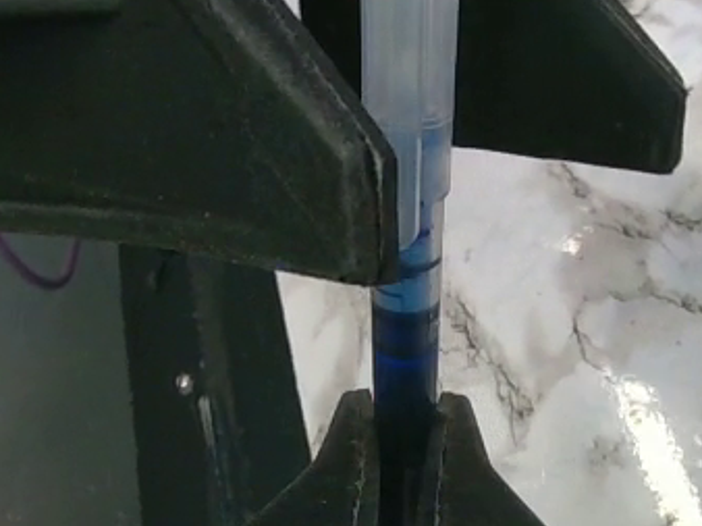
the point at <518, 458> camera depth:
13 in
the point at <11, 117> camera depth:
4 in
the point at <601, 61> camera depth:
5 in
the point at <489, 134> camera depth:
5 in
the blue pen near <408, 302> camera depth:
4 in
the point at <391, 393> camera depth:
5 in
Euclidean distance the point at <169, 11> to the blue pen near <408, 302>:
2 in
